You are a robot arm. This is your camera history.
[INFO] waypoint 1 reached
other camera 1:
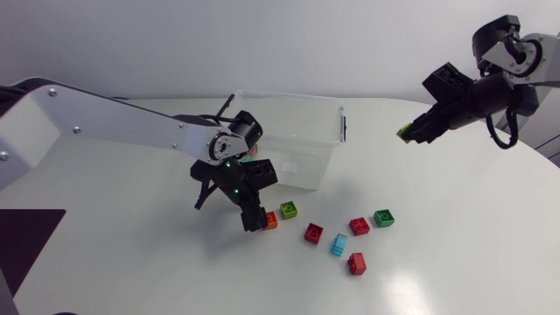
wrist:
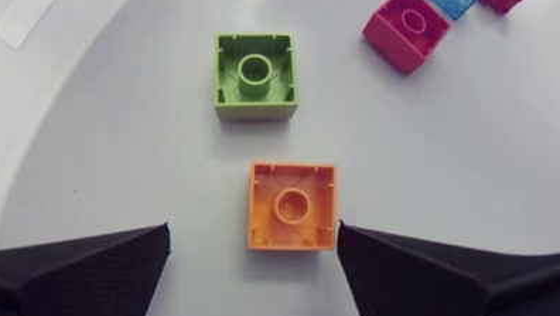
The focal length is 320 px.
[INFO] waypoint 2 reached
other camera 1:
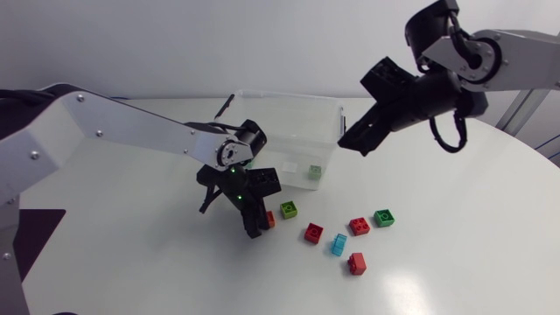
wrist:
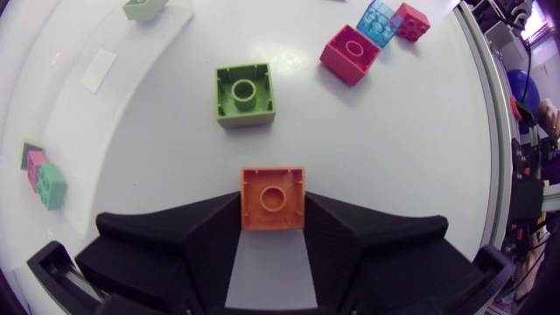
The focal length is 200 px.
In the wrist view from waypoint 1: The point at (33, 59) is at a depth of 132 mm.
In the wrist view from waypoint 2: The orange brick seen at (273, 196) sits 95 mm from the camera.
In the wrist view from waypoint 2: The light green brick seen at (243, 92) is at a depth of 113 mm.
